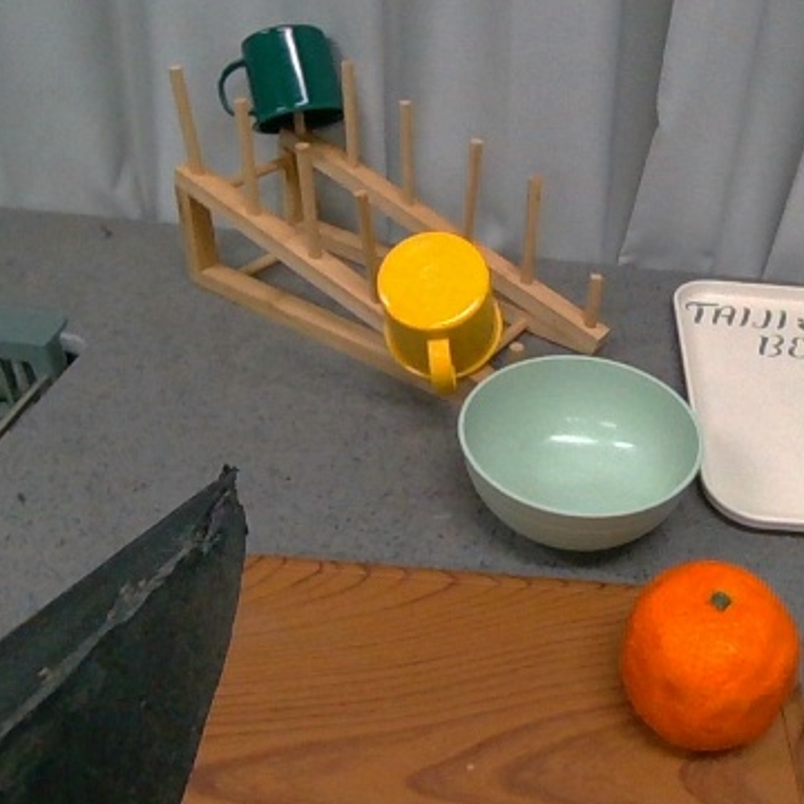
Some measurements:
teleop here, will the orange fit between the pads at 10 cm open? yes
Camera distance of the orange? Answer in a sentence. The distance between the lens and the orange is 35.9 cm.
